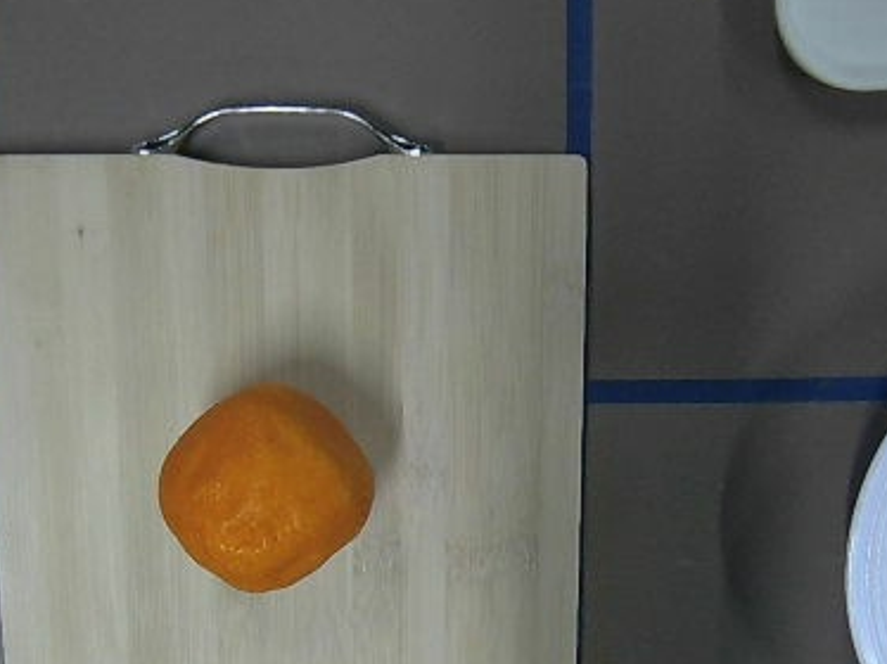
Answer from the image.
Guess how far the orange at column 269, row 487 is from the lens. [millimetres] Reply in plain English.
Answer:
The orange at column 269, row 487 appears at a camera distance of 383 mm.
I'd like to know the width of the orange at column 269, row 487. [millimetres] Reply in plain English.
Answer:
A grasp on the orange at column 269, row 487 requires a jaw opening of about 73 mm.
